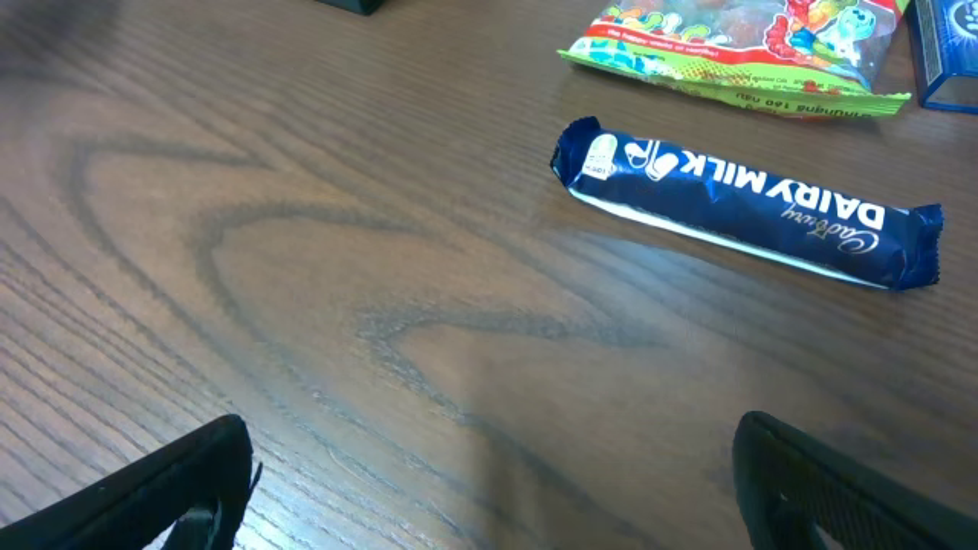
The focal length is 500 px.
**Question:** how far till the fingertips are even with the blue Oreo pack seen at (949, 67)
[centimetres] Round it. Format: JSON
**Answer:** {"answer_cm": 16}

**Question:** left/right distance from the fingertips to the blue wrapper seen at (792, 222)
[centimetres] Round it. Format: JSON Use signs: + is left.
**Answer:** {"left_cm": -11}

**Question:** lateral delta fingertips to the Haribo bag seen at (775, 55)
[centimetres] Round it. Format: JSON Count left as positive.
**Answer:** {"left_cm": -13}

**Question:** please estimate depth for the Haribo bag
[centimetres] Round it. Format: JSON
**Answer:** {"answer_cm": 22}

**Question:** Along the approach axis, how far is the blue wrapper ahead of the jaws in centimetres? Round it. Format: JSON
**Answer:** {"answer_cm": 10}

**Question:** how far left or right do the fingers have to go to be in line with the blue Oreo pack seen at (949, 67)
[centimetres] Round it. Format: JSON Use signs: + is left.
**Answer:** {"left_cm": -20}

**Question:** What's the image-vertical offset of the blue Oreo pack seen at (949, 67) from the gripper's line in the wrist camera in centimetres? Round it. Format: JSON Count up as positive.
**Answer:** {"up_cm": 6}

